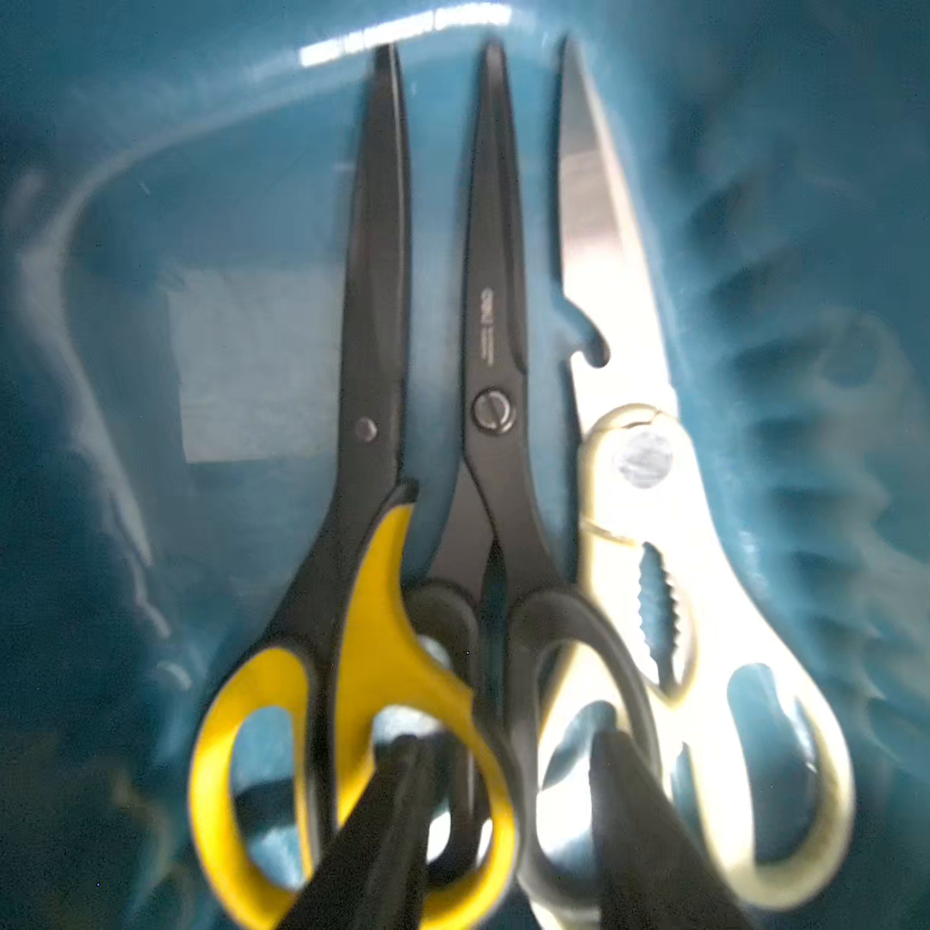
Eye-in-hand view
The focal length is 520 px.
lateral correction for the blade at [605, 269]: right
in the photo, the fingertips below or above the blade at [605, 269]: below
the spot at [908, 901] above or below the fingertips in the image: below
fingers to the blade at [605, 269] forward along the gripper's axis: 0.06 metres
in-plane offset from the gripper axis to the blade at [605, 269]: 0.02 metres to the right / 0.07 metres up
